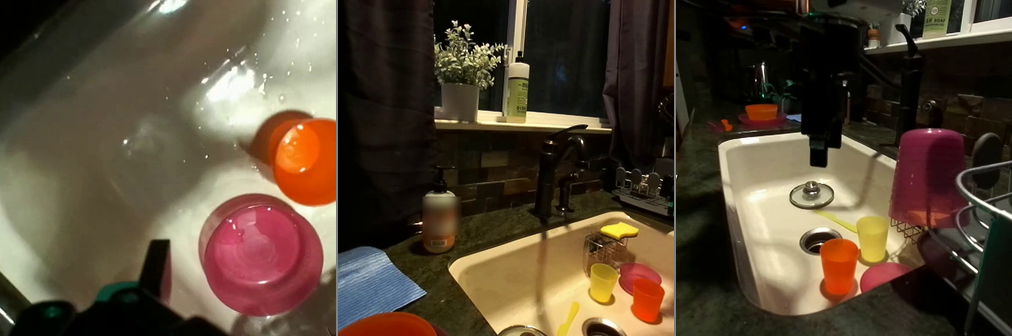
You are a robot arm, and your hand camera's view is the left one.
Find the distance between the pink bowl located at (261, 257) and the camera. In cm, please. Answer: 46.9 cm.
the pink bowl located at (261, 257), width
In cm, please. Answer: 13.0 cm.
